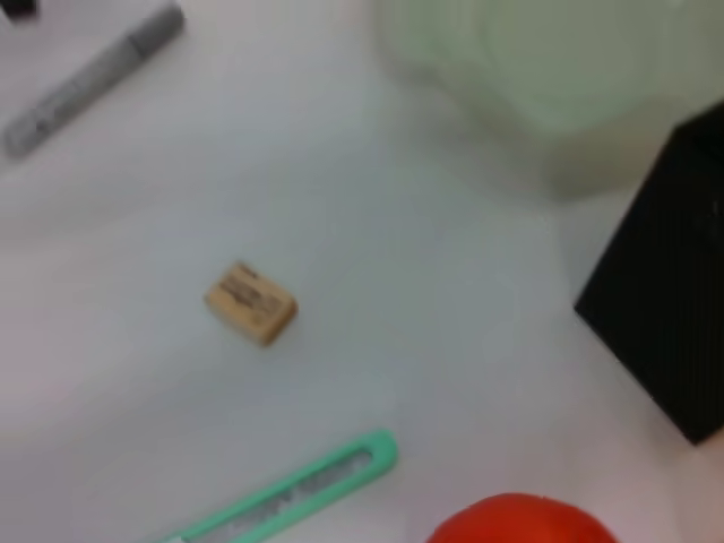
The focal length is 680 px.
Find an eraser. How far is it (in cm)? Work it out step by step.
Position in the image: (251, 303)
Edge pixels: (218, 281), (285, 327)
Apparent span = √((285 - 218)² + (327 - 281)²) = 81 px
Actual span ≈ 3.4 cm
Depth = focal length · actual span / apparent span = 680 · 3.4 / 81 = 28.5 cm
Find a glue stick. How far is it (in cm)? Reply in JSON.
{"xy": [92, 79], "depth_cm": 34.3}
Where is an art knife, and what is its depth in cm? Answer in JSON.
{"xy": [289, 492], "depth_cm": 25.7}
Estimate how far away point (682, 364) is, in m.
0.248
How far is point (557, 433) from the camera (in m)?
0.270
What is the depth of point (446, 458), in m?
0.265
